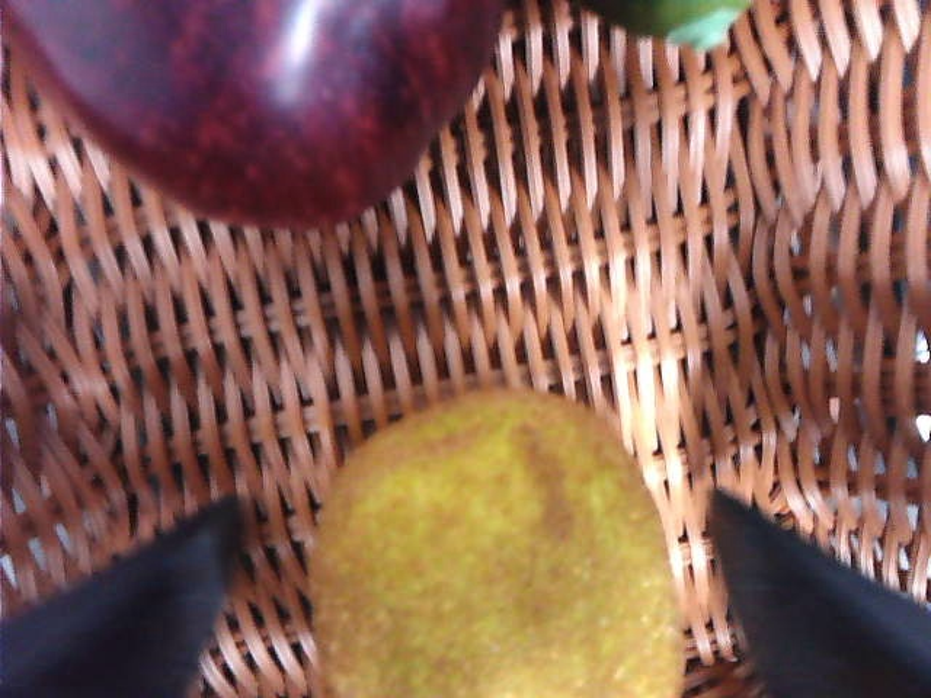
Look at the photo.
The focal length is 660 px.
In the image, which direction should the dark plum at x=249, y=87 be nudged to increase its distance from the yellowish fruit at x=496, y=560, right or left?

left

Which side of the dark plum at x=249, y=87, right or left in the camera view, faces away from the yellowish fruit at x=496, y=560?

left

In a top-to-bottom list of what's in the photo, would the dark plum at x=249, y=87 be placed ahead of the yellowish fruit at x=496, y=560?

yes

